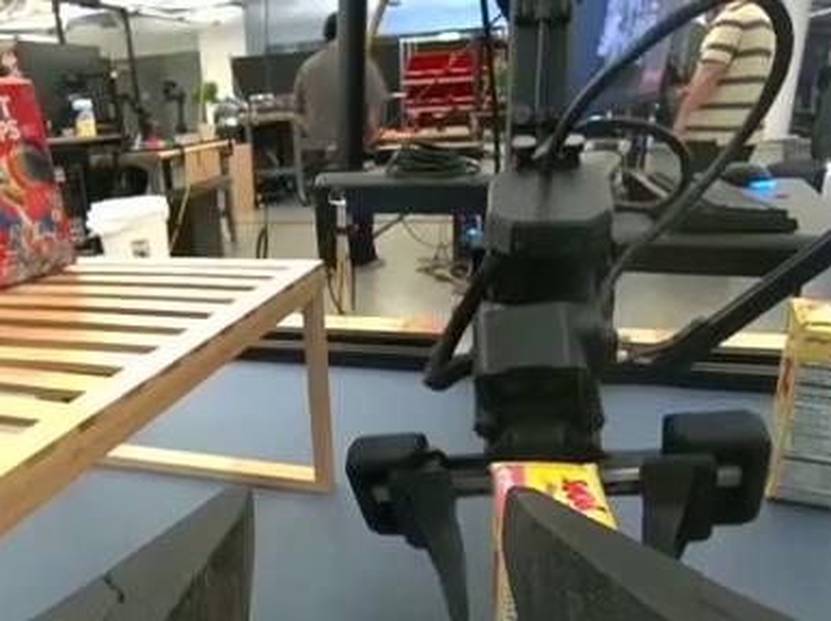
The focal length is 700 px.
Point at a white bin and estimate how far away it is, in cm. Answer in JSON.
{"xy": [126, 218], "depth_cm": 392.6}
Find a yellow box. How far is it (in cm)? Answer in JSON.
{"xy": [566, 481], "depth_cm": 26.6}
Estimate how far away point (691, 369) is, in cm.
64.2
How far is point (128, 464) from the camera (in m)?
0.572
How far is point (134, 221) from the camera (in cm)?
396.4
